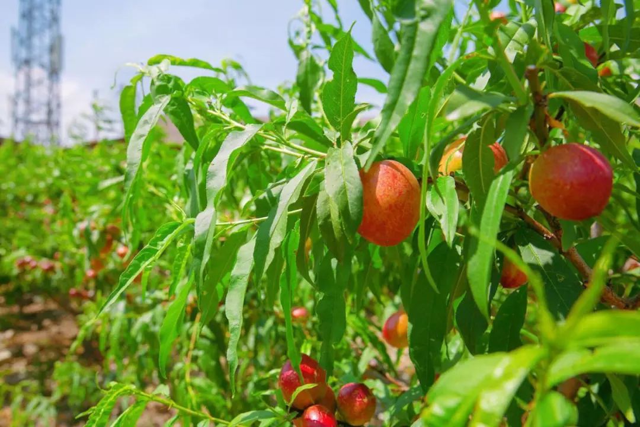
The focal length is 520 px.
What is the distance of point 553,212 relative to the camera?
1.71 feet

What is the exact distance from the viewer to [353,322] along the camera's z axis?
1.30m

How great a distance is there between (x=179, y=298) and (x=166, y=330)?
0.18 ft

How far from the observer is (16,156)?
504cm

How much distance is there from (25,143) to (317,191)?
16.5 feet

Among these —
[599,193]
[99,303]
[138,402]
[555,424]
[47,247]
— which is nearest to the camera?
[555,424]

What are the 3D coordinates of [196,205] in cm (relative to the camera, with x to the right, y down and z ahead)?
(-17, -1, 73)

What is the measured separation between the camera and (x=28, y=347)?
368 cm

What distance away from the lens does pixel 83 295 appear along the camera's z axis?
313 centimetres

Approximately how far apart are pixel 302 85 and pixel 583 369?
2.68ft

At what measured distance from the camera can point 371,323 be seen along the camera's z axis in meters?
1.50

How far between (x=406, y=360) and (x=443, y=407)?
2769 mm

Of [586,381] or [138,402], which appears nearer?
[138,402]

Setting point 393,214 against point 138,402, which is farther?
point 138,402

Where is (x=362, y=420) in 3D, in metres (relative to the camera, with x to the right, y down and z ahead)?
(0.07, 0.36, 0.89)

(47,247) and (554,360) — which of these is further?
(47,247)

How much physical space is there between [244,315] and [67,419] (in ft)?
5.67

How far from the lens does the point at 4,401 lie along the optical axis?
9.86 feet

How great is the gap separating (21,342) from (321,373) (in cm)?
352

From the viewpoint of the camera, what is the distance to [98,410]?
0.73 m

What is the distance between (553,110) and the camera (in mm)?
649

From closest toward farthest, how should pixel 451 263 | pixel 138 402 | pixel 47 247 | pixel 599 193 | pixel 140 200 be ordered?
1. pixel 599 193
2. pixel 451 263
3. pixel 138 402
4. pixel 140 200
5. pixel 47 247

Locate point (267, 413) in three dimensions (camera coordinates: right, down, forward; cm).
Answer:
(-8, 30, 77)
